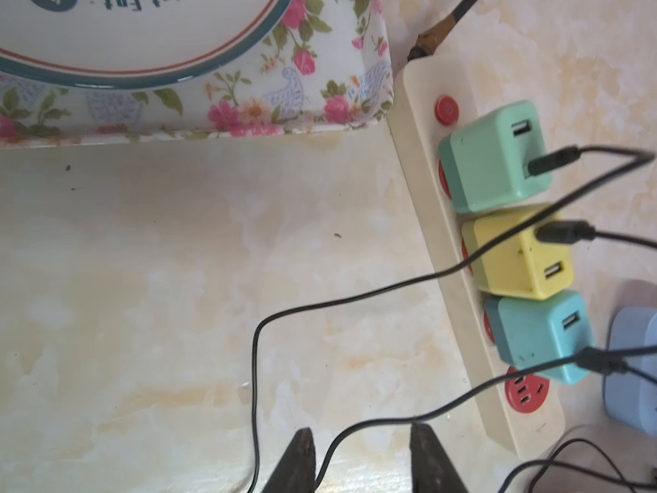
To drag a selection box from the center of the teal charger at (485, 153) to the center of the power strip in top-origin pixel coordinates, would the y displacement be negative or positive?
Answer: negative
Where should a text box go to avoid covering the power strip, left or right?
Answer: left
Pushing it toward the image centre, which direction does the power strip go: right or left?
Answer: left
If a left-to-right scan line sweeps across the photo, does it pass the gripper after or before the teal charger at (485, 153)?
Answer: before
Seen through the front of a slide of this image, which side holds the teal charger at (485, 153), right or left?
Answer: right
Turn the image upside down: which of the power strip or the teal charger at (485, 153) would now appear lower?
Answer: the power strip
